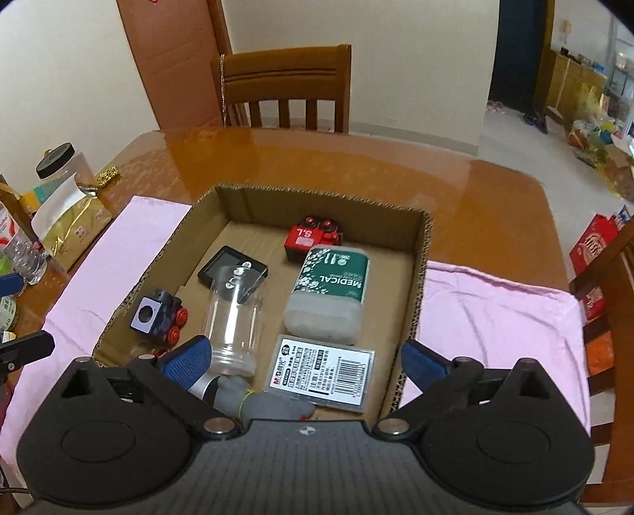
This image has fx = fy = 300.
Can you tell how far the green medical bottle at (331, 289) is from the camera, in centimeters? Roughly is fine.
The depth is 24 cm.
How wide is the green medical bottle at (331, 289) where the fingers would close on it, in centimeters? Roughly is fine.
Maybe 6 cm.
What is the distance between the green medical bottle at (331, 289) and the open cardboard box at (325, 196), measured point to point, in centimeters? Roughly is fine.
approx 11 cm
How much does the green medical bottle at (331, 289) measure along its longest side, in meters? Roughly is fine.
I'd put the green medical bottle at (331, 289) at 0.09 m.
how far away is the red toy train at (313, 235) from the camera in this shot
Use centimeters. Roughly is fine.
About 31 cm.
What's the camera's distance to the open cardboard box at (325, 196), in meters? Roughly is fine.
Close to 0.30 m.
